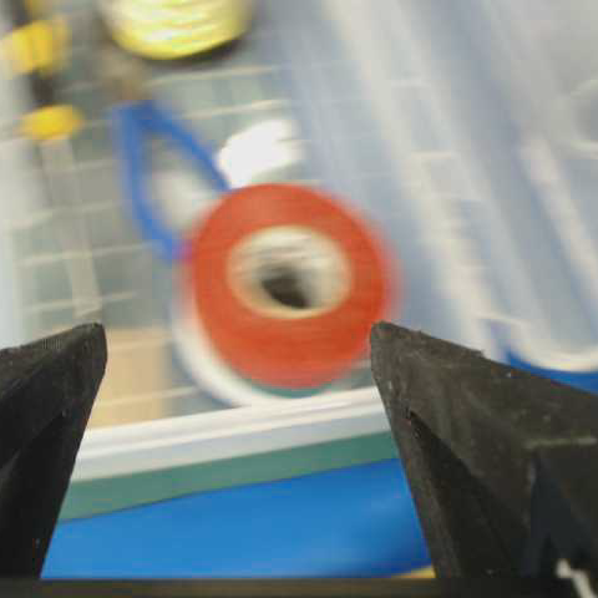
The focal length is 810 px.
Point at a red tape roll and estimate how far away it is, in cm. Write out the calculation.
Pixel: (285, 343)
Endpoints: (208, 217), (364, 353)
Apparent span = sqrt((364 - 208)**2 + (353 - 217)**2) = 207 px
Physical span ~ 7.4 cm
Distance = focal length * physical span / apparent span = 810 * 7.4 / 207 = 29.0 cm
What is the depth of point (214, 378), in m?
0.305
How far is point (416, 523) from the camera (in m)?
0.330
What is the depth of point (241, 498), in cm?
33.0
